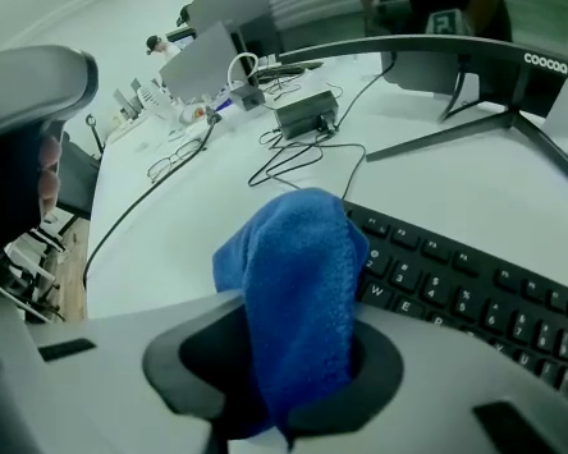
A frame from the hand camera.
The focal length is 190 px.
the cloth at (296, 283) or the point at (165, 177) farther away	The point at (165, 177)
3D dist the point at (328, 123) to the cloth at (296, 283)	246mm
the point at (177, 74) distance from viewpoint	676mm
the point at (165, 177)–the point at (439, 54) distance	484mm
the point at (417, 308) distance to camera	91mm
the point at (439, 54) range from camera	171mm
